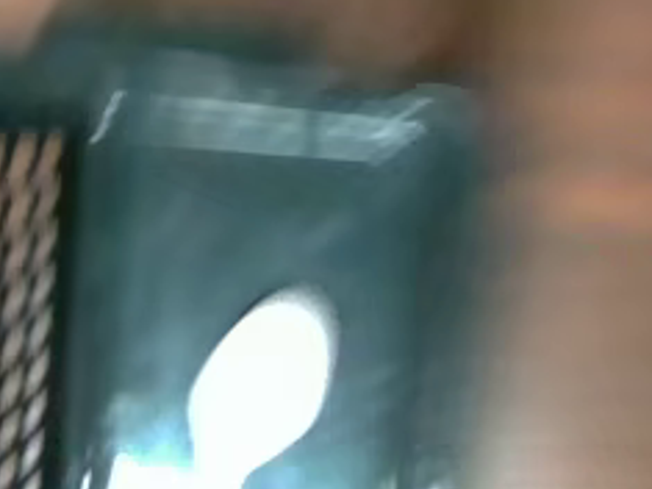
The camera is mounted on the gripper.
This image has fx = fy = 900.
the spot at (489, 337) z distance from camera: 26.6cm
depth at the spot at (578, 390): 26.6cm
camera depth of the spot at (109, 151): 26.8cm
